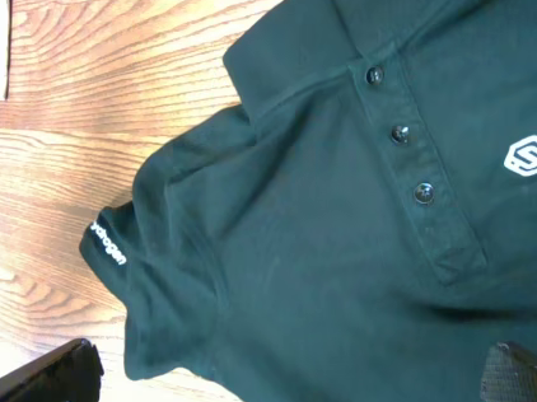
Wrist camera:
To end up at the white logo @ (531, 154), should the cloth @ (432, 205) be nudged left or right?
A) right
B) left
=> A
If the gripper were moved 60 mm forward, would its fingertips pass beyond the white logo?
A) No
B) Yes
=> A
